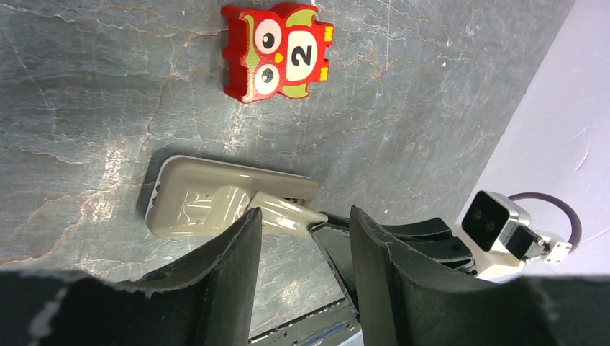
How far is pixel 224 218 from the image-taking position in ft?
0.655

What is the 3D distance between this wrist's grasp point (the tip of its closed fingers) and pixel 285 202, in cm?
7.2

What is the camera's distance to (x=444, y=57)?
36.0 cm

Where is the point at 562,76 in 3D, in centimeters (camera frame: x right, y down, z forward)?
(59.1, -22.6, 71.8)

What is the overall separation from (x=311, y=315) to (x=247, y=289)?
0.344 meters

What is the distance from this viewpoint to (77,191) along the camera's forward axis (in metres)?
0.151

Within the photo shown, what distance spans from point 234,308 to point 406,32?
0.280 metres

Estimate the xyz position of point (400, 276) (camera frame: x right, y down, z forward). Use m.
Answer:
(0.021, 0.024, 0.071)

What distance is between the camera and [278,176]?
0.744 ft

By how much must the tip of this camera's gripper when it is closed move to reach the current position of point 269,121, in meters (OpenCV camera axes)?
(-0.026, -0.056, 0.068)

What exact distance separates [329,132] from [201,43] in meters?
0.136

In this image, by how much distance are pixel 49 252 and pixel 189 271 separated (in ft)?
0.426

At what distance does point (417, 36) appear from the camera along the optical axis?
0.988 feet

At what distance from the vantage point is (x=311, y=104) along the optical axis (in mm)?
239

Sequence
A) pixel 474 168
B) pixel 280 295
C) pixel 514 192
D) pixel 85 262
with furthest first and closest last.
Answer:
pixel 514 192
pixel 474 168
pixel 280 295
pixel 85 262

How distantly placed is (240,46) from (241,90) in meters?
0.023

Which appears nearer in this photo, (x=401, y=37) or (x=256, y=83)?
(x=256, y=83)

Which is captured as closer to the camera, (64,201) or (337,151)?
(64,201)

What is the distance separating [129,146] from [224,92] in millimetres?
59

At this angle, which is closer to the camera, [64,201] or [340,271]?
[64,201]

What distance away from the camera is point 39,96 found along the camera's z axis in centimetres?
12.6

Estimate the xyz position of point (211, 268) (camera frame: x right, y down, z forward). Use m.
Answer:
(-0.025, 0.024, 0.078)

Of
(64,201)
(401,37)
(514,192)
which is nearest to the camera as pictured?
(64,201)

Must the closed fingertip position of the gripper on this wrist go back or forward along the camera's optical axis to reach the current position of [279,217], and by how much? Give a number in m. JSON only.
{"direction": "forward", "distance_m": 0.070}

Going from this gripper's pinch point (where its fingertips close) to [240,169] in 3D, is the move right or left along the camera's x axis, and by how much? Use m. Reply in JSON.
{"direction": "left", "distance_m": 0.043}

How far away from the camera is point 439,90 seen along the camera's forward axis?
0.389 m

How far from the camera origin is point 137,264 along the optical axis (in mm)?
193
